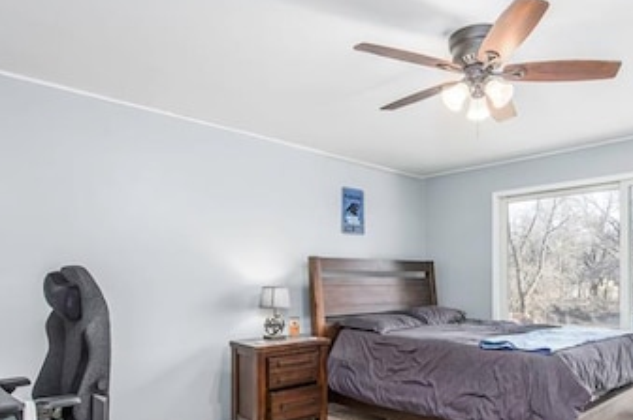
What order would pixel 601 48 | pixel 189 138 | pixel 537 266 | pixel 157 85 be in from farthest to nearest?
pixel 537 266 > pixel 189 138 > pixel 157 85 > pixel 601 48

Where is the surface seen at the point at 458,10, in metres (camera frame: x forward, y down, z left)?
(2.34, -0.86, -0.64)

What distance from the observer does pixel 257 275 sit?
431 centimetres

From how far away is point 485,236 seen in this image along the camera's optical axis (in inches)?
205

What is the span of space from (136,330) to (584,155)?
3966mm

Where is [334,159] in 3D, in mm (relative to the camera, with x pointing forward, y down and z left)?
(5015, -457, -199)

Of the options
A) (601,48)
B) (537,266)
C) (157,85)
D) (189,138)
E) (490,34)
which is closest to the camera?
(490,34)

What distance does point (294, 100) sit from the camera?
3594mm

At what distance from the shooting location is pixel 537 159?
15.9ft

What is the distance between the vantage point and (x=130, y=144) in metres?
3.75

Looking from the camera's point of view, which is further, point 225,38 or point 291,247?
point 291,247

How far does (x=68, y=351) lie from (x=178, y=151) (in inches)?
73.0

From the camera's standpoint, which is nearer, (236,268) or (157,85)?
(157,85)

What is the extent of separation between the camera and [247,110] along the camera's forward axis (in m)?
3.82

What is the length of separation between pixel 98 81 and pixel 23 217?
924 millimetres

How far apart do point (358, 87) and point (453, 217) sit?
2.68 metres

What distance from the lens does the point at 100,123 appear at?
12.0ft

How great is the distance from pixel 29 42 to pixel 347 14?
1644 mm

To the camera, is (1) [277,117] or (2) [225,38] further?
(1) [277,117]

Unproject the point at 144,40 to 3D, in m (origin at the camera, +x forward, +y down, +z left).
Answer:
(2.82, -0.82, 0.83)

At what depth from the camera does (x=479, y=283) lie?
17.0 feet

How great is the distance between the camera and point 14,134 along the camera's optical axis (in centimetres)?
331

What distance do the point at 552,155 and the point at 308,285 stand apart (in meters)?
2.59
